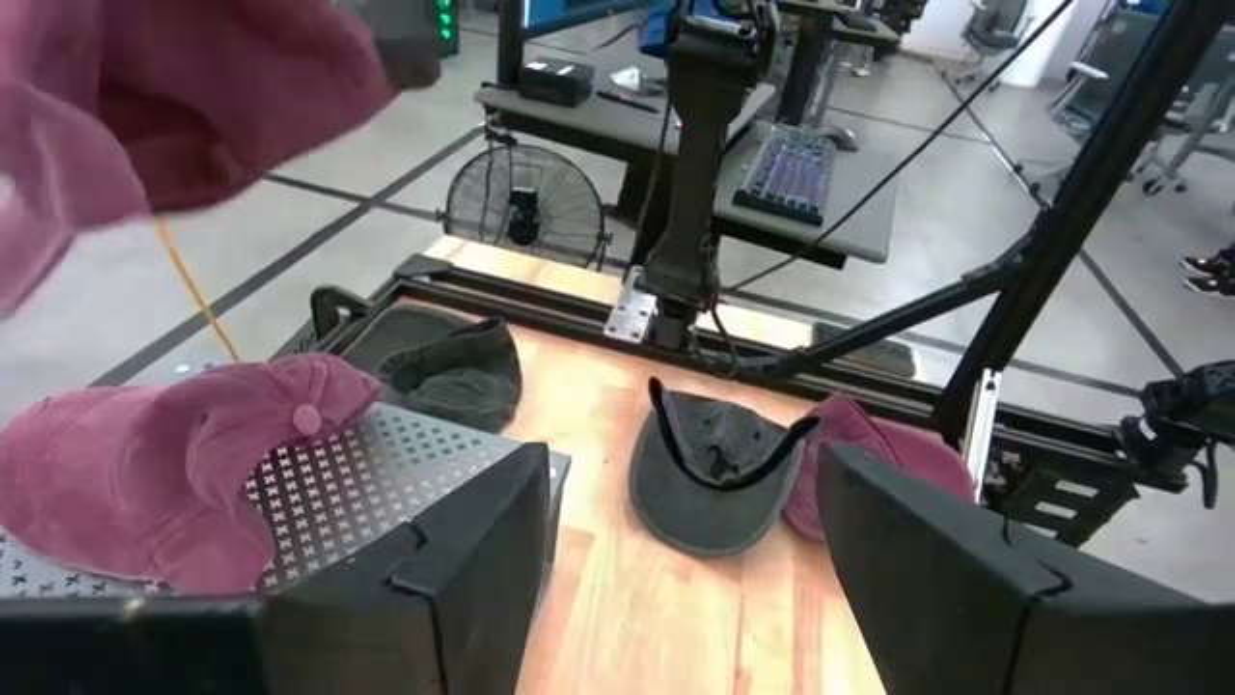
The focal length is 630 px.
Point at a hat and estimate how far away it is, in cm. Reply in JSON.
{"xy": [714, 464], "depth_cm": 65.9}
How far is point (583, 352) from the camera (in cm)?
80.4
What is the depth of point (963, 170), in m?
4.332
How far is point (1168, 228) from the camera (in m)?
3.982
